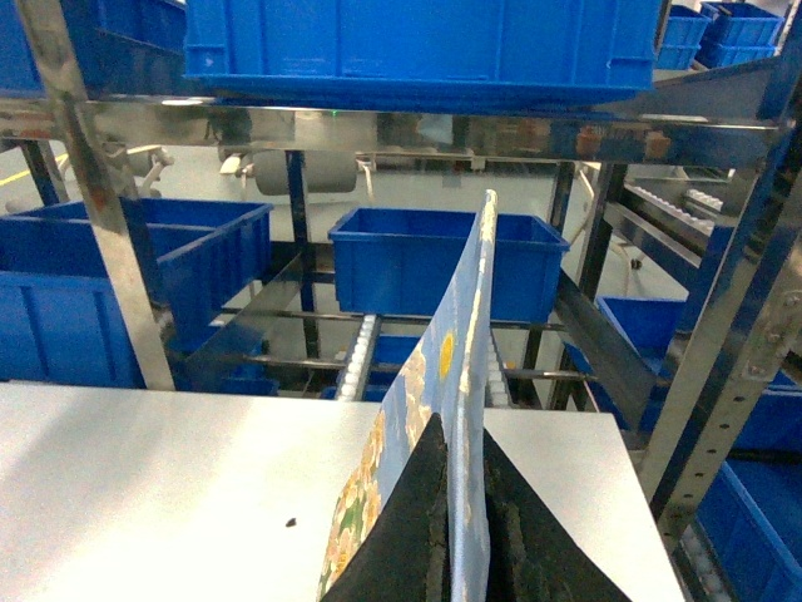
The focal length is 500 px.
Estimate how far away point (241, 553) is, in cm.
45.4
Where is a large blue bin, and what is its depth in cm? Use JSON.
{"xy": [389, 55], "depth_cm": 42.3}
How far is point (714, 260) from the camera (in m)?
0.54
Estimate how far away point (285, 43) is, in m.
0.42
